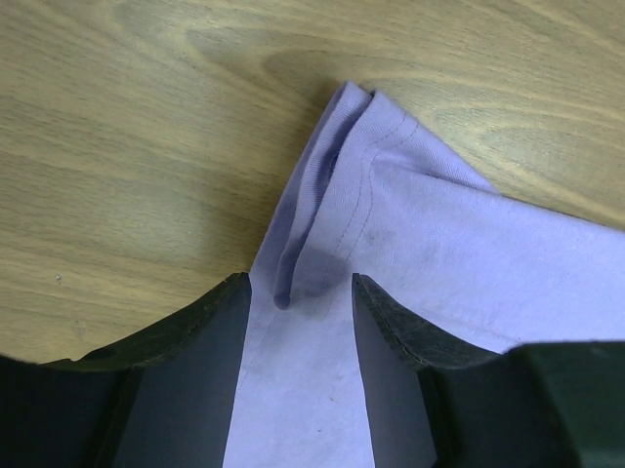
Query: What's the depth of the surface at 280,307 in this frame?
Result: About 16.8 cm.
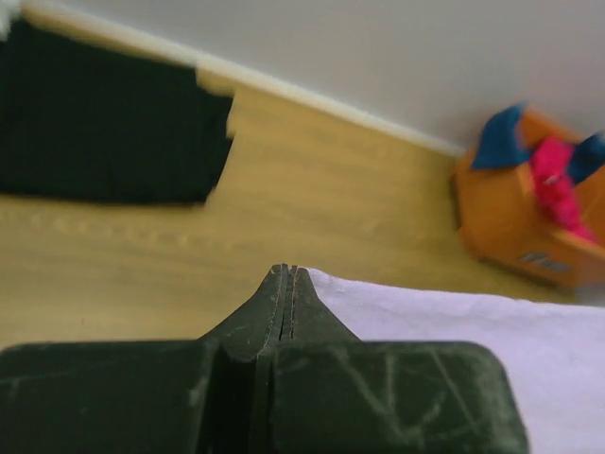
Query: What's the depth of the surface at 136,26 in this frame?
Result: About 55.3 cm.
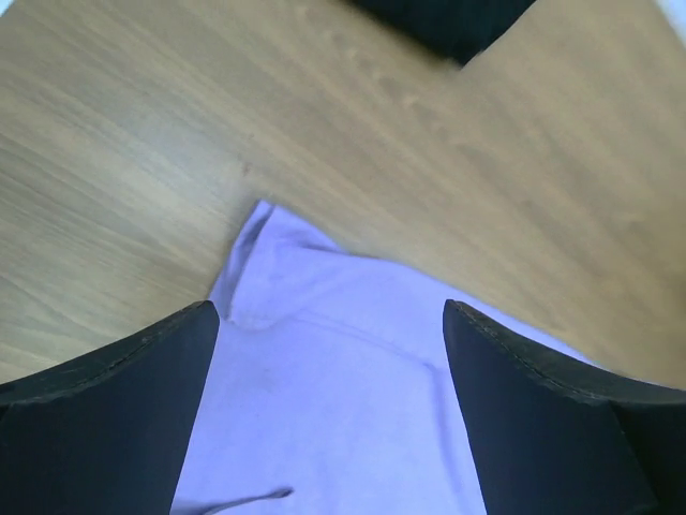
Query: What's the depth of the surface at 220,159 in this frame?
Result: About 31.1 cm.
